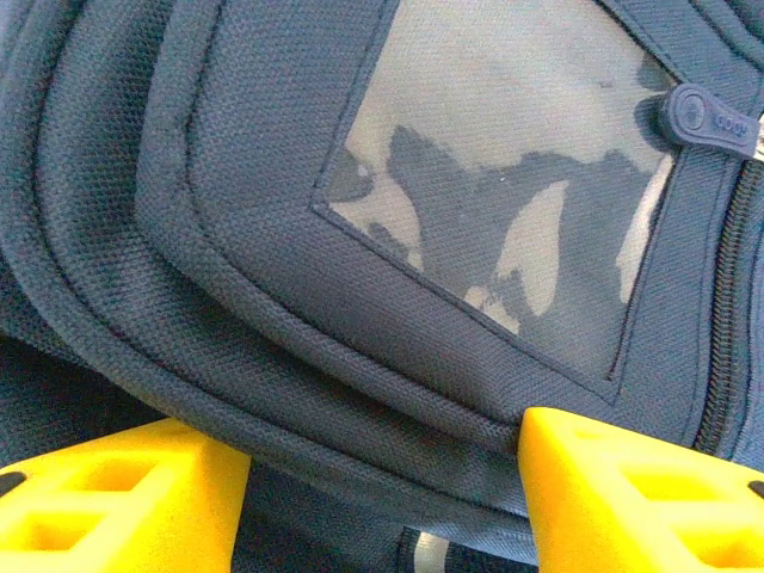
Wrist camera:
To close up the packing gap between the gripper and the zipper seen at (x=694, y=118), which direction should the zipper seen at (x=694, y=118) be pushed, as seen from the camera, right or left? left
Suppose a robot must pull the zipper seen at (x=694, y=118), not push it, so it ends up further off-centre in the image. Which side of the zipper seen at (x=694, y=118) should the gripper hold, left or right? right
